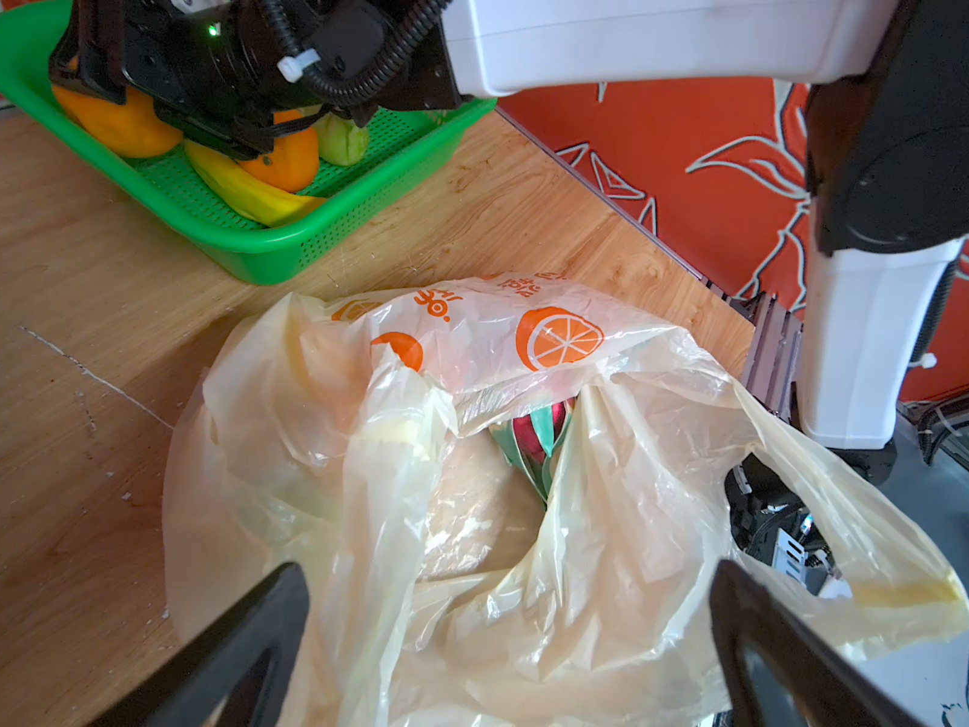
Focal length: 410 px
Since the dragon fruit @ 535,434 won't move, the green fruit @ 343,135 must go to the right in the image to meet it.
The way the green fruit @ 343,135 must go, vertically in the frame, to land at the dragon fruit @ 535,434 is down.
